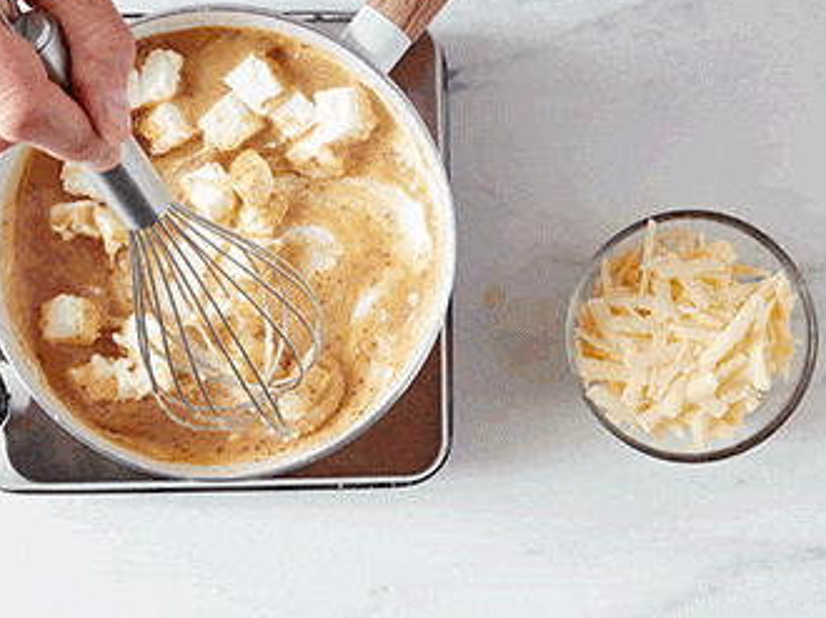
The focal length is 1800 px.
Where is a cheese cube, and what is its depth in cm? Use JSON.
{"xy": [108, 379], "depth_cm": 72.9}
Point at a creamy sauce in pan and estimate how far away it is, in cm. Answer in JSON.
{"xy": [314, 233], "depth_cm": 73.6}
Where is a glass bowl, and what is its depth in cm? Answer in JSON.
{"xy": [672, 339], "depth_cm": 73.2}
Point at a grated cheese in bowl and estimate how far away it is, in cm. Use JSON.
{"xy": [692, 336], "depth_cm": 72.9}
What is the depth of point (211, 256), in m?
0.737
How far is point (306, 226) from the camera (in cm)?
73.7
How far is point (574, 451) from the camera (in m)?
0.789
